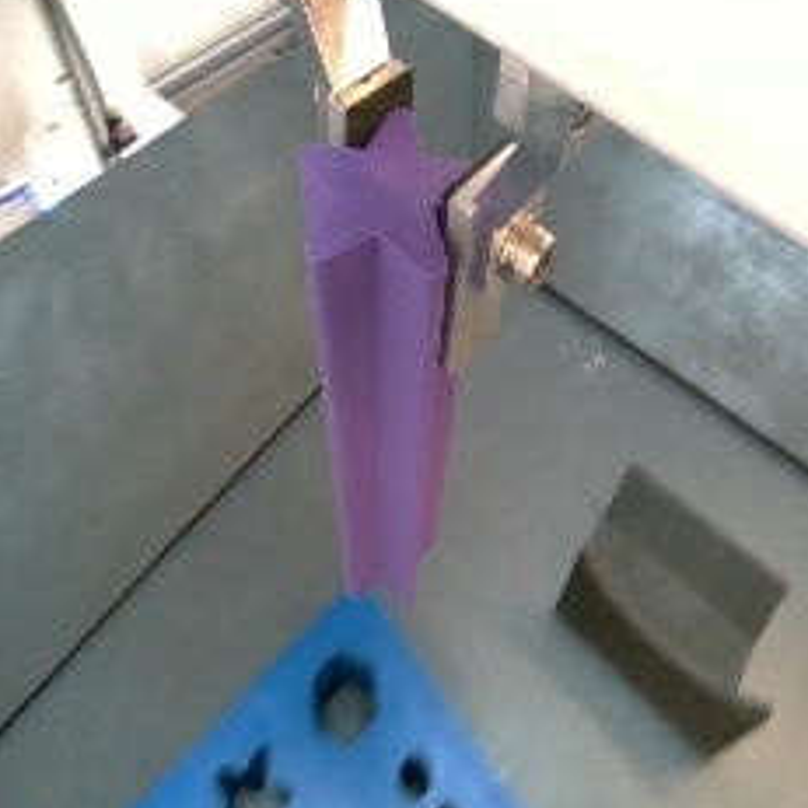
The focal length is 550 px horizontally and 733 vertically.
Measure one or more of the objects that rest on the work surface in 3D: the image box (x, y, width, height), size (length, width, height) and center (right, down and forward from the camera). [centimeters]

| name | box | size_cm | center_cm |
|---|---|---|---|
| dark gray curved block | [556, 465, 231, 287] | [11.7, 10.8, 6.5] | [19.0, 9.8, 39.3] |

